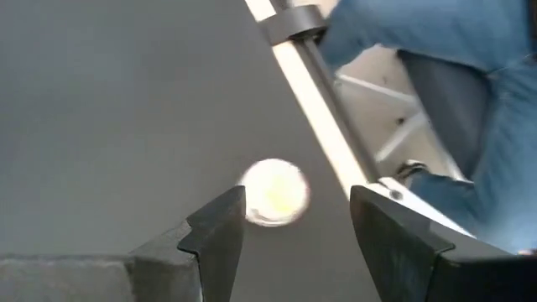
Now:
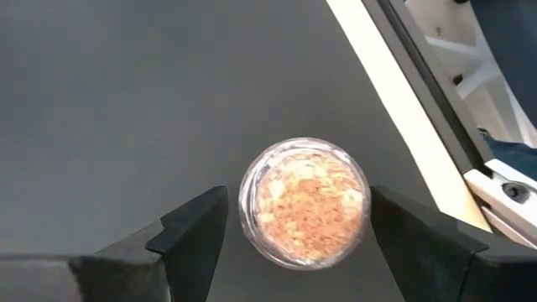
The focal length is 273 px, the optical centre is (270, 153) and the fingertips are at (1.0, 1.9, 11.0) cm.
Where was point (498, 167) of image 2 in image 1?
[388, 181]
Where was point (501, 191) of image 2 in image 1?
[389, 195]
